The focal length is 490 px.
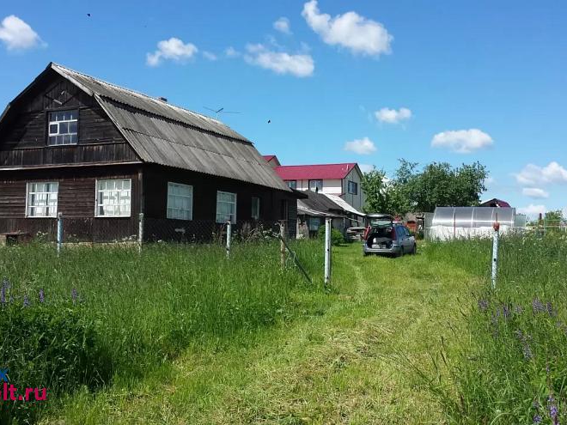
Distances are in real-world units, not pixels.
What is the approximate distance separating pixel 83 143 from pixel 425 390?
705 inches

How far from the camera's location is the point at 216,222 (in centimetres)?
2195

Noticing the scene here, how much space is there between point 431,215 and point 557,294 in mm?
31694

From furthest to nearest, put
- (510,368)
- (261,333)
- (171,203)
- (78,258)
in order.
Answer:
(171,203)
(78,258)
(261,333)
(510,368)

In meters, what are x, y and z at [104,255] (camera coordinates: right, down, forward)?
(-3.41, 0.82, 9.29)

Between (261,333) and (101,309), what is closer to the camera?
(101,309)

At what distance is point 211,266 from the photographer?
8464 mm

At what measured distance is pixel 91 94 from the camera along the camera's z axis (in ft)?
60.8

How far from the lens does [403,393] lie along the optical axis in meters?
4.58

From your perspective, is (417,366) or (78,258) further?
(78,258)

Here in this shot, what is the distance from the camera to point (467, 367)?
426 cm

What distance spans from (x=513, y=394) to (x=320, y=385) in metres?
1.90

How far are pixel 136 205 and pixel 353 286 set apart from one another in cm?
1039

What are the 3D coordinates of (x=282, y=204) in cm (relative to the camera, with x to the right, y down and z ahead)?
(-8, -46, 2929)

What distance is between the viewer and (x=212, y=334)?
6432mm

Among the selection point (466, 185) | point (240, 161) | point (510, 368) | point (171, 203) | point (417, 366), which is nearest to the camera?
point (510, 368)

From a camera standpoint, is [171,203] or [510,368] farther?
[171,203]

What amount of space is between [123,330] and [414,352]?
3343mm

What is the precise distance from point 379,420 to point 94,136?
697 inches

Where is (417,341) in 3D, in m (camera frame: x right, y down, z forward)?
(1.69, 1.62, 6.25)

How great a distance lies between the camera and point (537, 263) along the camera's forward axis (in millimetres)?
10549

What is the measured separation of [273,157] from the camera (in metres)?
66.5

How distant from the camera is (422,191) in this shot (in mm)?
56027
